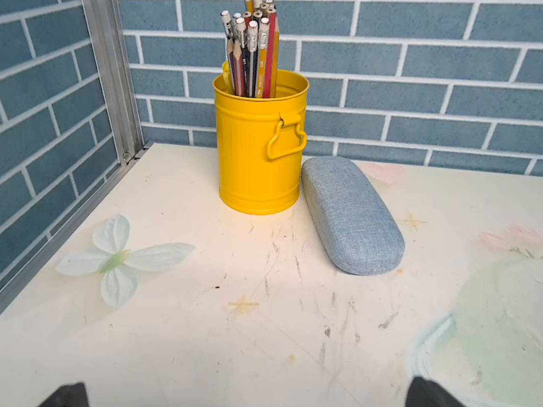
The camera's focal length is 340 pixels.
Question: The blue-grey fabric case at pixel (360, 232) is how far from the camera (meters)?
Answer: Along the camera's viewing axis, the blue-grey fabric case is 0.280 m out.

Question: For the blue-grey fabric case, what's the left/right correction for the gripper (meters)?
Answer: To be in line with the blue-grey fabric case, the fingertips should slide 0.093 m to the right.

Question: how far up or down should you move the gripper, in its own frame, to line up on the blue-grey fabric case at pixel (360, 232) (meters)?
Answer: In the gripper's frame, the vertical correction needed to align with the blue-grey fabric case at pixel (360, 232) is 0.066 m down.

